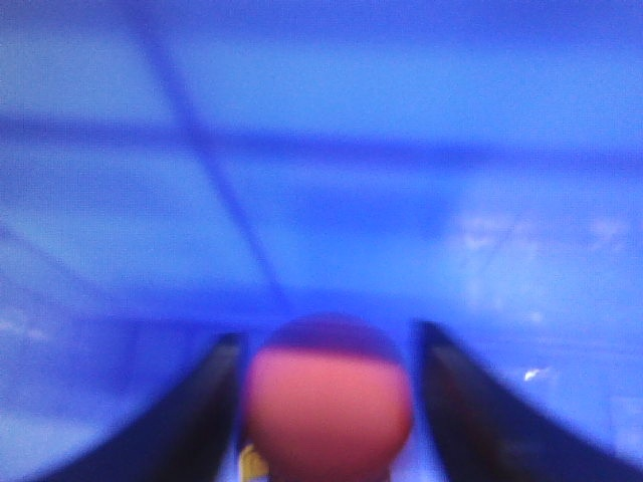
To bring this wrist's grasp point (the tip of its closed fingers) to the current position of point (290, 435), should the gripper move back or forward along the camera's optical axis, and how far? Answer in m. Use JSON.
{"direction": "back", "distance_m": 0.018}

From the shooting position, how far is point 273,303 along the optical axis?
13.9cm

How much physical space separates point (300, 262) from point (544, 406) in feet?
0.176

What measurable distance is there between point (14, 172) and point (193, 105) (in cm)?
4.4

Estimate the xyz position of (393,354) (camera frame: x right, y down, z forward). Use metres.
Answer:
(0.015, 0.028, 0.111)

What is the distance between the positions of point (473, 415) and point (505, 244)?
0.042 m

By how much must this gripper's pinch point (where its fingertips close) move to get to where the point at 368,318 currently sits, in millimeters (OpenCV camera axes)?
(11, -7, 23)

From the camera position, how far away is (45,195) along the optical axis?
3.65 inches

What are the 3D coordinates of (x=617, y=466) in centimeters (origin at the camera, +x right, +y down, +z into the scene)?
(3.7, 3.0, 6.2)

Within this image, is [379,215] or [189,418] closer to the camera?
[379,215]

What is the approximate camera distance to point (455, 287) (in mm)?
111

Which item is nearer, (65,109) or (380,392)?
(65,109)

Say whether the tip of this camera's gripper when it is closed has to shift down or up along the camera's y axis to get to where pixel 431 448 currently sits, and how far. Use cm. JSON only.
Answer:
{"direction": "down", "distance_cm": 2.1}

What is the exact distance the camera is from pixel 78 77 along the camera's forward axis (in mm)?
60

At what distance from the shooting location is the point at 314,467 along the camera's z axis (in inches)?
3.80

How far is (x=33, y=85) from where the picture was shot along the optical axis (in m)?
0.063

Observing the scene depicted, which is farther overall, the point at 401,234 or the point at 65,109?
the point at 401,234

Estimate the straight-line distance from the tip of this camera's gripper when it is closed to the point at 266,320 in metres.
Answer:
0.045

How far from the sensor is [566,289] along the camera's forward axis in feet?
0.348

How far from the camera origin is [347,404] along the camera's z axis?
0.102 meters

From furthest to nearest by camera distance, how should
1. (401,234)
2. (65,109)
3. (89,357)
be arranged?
(89,357)
(401,234)
(65,109)

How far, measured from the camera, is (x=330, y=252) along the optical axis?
0.101 meters

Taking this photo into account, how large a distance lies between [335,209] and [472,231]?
0.080 ft

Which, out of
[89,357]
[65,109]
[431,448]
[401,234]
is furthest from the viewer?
[89,357]

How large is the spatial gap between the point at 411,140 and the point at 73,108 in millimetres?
45

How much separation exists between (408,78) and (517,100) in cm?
1.3

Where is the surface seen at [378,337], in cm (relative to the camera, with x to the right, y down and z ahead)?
(1.2, 2.5, 11.4)
